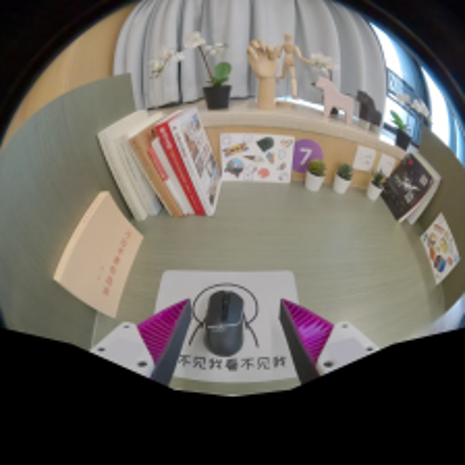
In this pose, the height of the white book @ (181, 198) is 0.192 meters.
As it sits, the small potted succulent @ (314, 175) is 0.089 meters tall.
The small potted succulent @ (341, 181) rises 0.092 meters from the work surface.
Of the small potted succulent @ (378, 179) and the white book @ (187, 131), the small potted succulent is less tall.
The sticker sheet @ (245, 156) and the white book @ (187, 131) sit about 0.206 meters from each other.
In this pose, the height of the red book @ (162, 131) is 0.229 meters.
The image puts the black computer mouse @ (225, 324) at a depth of 0.234 meters.
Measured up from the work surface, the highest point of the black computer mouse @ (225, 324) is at 0.043 meters.
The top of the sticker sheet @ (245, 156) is 0.135 meters above the work surface.
